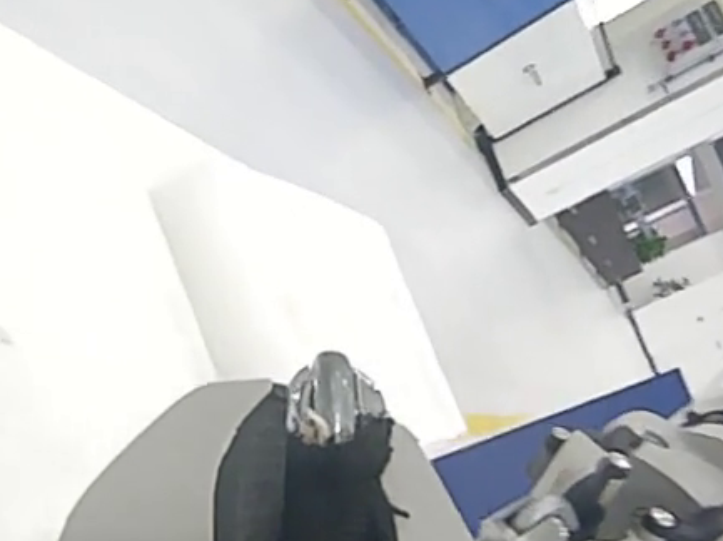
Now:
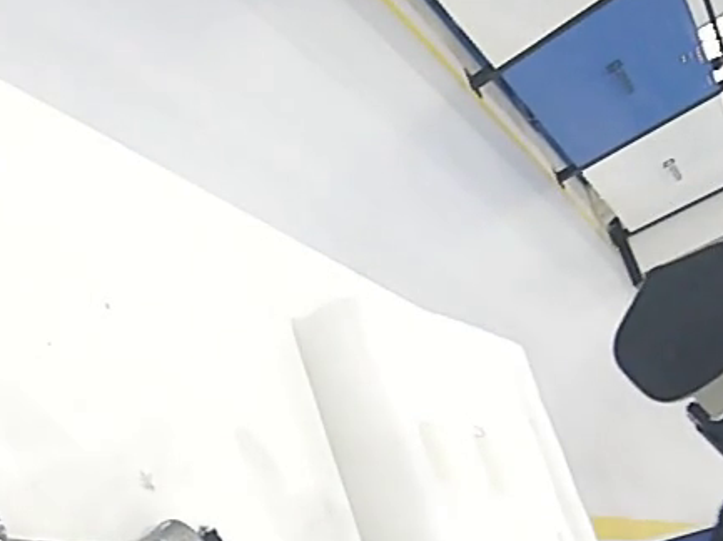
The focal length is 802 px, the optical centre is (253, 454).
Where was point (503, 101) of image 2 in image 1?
[368, 2]
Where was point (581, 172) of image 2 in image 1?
[447, 78]
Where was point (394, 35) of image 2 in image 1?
out of view
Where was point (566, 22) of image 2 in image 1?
out of view
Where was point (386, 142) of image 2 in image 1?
[252, 45]
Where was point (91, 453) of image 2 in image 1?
out of view
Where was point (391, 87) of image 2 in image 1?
out of view
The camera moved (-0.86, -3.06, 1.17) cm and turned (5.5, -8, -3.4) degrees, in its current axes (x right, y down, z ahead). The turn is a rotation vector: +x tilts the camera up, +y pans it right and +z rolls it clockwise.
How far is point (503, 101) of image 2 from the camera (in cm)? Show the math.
Same point in image 1: (368, 2)
Lens distortion: too large to triangulate
Estimated depth: about 432.1 cm
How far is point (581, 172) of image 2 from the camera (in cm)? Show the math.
Same point in image 1: (447, 78)
Lens distortion: small
With the camera's turn undone = (447, 78) rotated by (-5.5, 8, 3.4) degrees = (580, 169)
Disparity in y = 169 - 172 = -3 px, too small to triangulate
Estimated depth: about 484.2 cm
